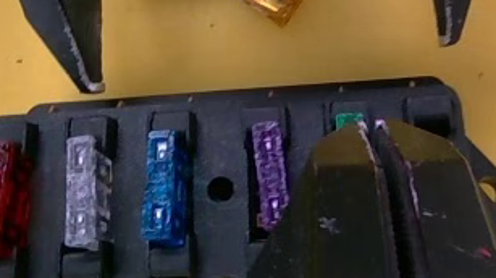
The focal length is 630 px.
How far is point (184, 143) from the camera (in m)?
0.119
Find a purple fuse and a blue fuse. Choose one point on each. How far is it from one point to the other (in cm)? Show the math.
Purple fuse: pixel (269, 141), depth ≈ 12.0 cm
Blue fuse: pixel (167, 206), depth ≈ 11.2 cm
Difference in the image plane ≈ 2.1 cm
Depth difference = 12.0 - 11.2 = 0.8 cm
Distance = √(difference in the image plane² + depth difference²) = √(2.1² + 0.8²) = 2.2 cm
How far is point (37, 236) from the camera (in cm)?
11.7
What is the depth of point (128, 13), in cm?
15.4
